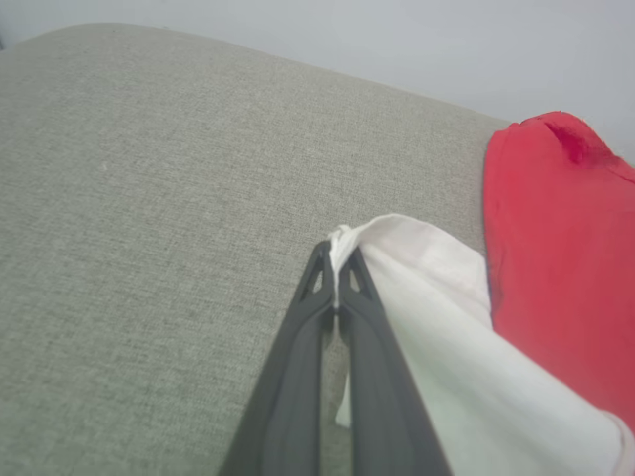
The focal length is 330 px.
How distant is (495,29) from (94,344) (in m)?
0.57

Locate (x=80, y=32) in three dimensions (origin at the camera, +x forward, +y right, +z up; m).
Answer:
(0.327, -0.240, 0.208)

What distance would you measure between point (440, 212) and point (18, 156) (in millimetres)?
252

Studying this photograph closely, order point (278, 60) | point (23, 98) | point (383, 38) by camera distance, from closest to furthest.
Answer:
point (23, 98), point (278, 60), point (383, 38)

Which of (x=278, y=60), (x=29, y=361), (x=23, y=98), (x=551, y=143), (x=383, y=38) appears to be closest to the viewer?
(x=29, y=361)

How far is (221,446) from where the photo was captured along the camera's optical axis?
0.12m

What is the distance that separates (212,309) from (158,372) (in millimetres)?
31

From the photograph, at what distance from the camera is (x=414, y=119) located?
0.30 meters

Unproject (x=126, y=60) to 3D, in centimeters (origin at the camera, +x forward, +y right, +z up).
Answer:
(28.5, -16.7, 15.5)

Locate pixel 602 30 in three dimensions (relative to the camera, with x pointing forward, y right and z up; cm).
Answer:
(39.7, 40.4, 29.6)

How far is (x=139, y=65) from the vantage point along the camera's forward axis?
28.2cm

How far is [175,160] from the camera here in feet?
0.66

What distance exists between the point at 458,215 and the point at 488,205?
0.03 metres

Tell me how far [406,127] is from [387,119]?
19mm

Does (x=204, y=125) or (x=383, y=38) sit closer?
(x=204, y=125)

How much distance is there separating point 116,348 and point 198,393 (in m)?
0.04

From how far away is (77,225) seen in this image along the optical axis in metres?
0.16

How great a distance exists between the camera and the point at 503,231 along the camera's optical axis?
20.1 cm

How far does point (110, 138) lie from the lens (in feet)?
0.68

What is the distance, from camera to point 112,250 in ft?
0.52

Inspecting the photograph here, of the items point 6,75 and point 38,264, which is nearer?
point 38,264

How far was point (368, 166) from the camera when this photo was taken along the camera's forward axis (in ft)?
0.75

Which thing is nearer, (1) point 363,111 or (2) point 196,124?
(2) point 196,124
